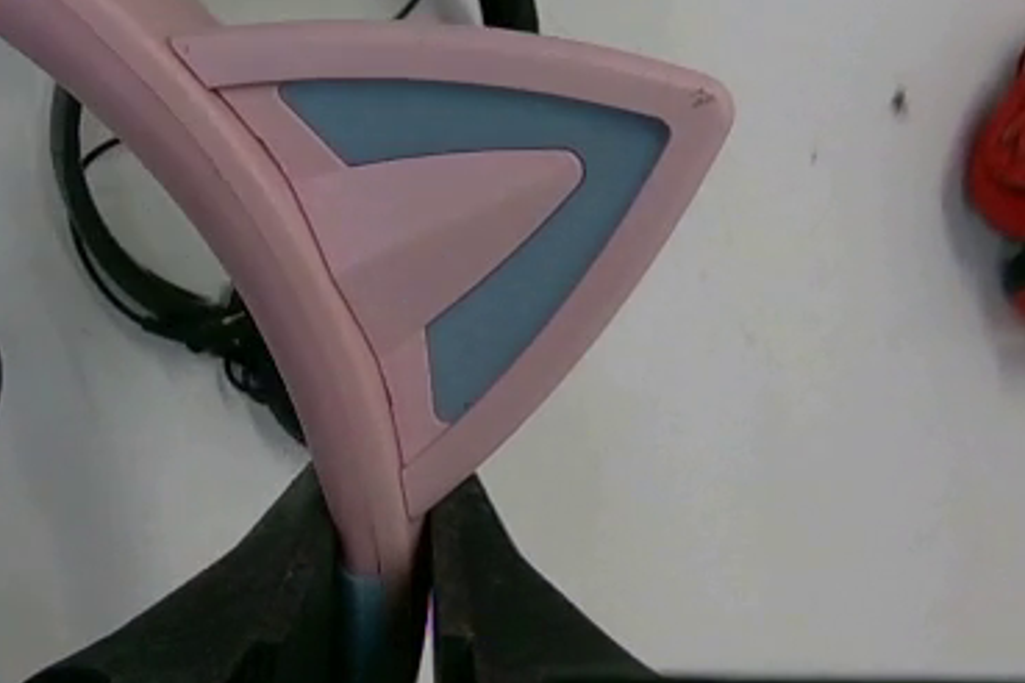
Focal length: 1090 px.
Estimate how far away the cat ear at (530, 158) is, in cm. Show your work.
True size ≈ 4.1 cm
Endpoints: (326, 262), (698, 75)
Apparent size = sqrt((698 - 326)^2 + (262 - 75)^2) = 416 px
Distance = focal length * true size / apparent size = 1090 * 4.1 / 416 = 10.7 cm
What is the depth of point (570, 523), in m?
0.426
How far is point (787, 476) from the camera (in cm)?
47.5
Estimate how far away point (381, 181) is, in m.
0.107
